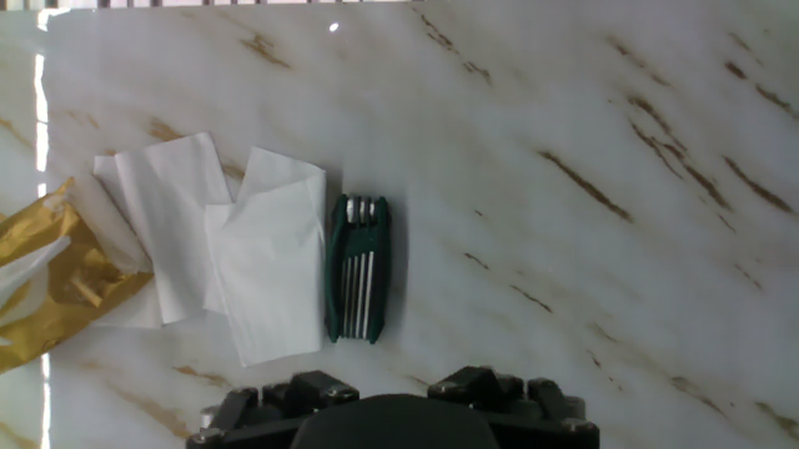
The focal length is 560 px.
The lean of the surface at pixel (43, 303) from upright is 54°.
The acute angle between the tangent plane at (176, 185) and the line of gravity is 78°.
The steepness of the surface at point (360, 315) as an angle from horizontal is 2°.
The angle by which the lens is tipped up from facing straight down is 3°.
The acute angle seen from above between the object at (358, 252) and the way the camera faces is 4°.
